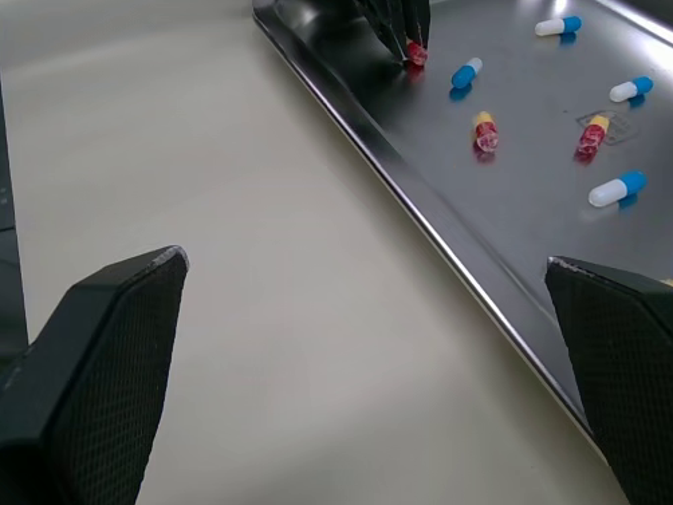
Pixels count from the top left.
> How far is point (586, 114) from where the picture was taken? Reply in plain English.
I'd estimate 22.0cm.
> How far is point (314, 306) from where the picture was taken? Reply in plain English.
I'd estimate 16.2cm.
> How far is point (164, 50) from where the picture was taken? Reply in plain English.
I'd estimate 26.4cm.
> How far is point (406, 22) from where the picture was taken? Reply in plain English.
I'd estimate 24.1cm.
